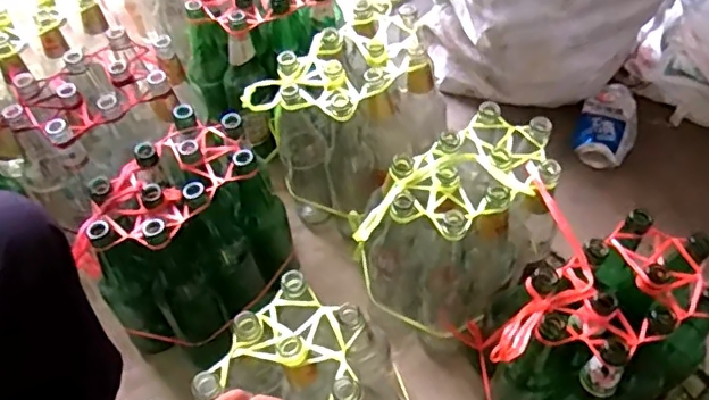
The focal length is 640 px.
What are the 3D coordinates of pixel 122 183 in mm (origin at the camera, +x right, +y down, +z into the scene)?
(-264, -19, 723)

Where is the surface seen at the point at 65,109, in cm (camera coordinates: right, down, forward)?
(-36.6, -11.4, 80.7)

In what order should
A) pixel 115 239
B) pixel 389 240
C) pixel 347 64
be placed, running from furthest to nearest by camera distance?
pixel 347 64 > pixel 389 240 > pixel 115 239

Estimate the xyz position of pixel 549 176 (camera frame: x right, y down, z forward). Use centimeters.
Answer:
(22.7, -2.7, 74.0)

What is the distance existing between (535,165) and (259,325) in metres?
0.374

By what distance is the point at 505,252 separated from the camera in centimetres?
82.1

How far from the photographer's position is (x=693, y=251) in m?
0.690

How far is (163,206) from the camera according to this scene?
2.354 feet

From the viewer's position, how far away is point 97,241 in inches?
27.12

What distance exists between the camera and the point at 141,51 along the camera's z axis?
86.2 centimetres

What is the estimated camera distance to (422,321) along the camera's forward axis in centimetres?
82.2

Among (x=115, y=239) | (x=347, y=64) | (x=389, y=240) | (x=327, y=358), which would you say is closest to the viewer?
(x=327, y=358)

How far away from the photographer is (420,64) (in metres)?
0.836

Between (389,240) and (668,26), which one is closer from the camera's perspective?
(389,240)

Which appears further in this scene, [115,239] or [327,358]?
[115,239]

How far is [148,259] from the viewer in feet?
2.547

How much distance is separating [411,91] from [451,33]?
0.207 m

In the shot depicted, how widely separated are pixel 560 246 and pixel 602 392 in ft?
0.832

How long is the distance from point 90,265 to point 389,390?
420 mm

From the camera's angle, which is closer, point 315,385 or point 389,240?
point 315,385

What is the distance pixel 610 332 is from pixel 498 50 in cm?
46.0

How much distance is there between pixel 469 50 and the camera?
3.295 ft

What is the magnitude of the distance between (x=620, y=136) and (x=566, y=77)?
0.148 m
